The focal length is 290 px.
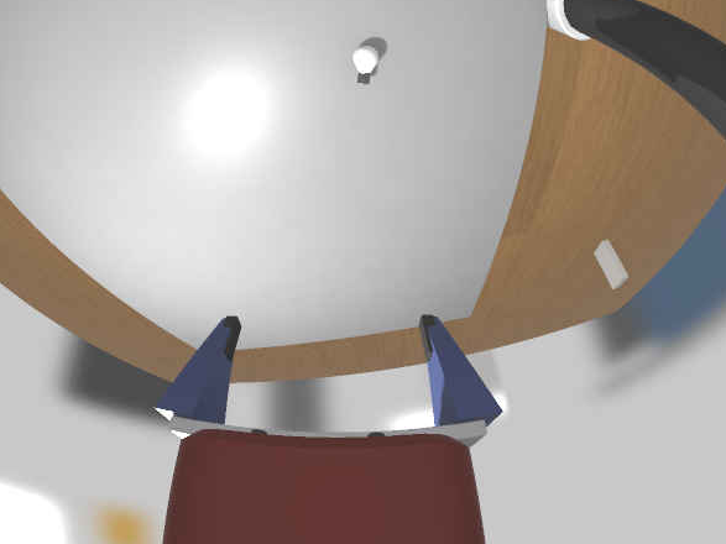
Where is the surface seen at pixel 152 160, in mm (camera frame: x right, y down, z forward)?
(-297, -158, 315)

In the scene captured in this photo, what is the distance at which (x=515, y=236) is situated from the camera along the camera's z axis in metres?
1.89

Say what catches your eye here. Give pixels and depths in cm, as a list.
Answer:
- bulb (365, 62): 24.2 cm

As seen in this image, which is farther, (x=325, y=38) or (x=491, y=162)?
(x=491, y=162)

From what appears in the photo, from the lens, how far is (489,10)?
8.12 inches

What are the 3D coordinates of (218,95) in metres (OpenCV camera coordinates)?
(-0.168, -0.207, 0.267)

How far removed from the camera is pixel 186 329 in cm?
77.4

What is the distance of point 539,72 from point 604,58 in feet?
4.28

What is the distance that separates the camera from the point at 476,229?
52.6cm

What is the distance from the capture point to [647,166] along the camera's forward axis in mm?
1312

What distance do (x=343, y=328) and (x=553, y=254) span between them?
7.126 feet

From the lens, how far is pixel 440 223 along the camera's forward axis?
50.3 centimetres

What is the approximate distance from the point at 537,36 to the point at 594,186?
189.7 centimetres

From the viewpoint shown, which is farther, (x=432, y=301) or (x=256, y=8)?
(x=432, y=301)

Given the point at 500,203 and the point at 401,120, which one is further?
the point at 500,203

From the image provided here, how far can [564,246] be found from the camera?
6.791ft

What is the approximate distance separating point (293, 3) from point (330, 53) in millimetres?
72

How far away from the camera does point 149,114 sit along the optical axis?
259 mm
